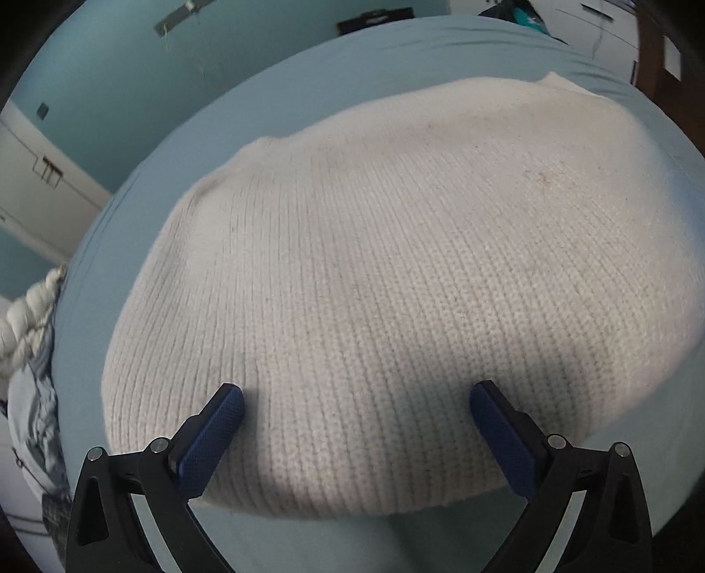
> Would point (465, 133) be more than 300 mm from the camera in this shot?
nope
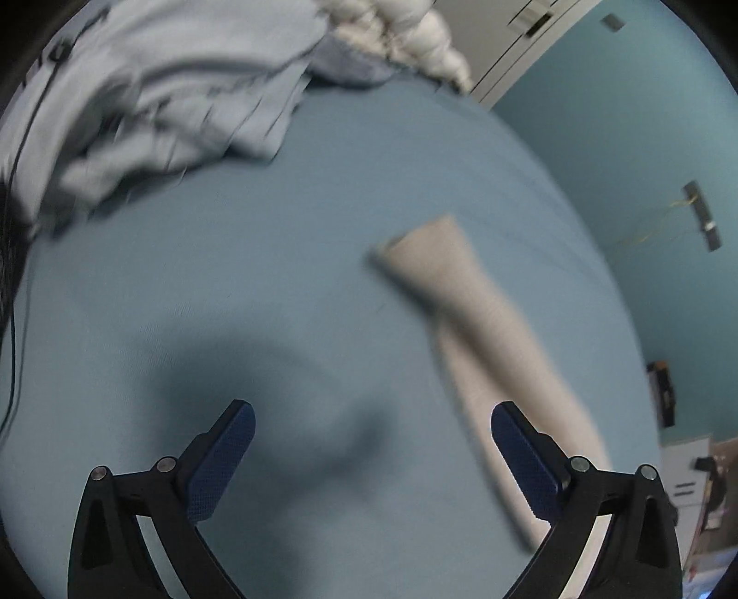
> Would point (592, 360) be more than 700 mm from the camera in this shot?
nope
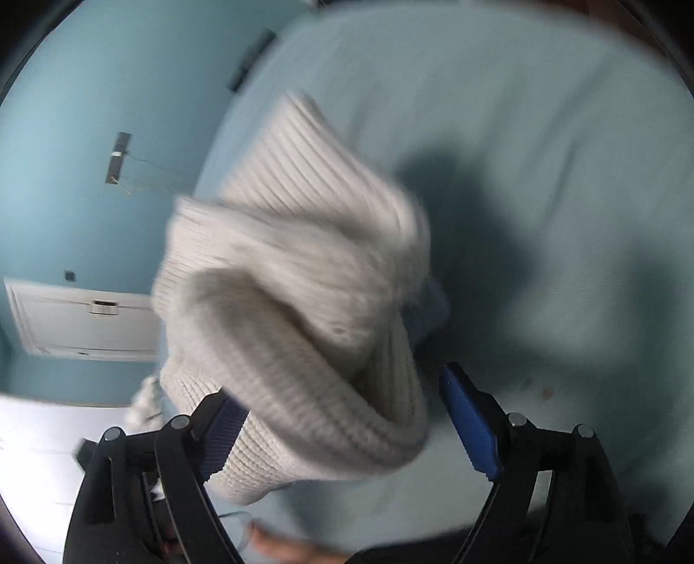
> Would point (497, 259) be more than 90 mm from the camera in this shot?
yep
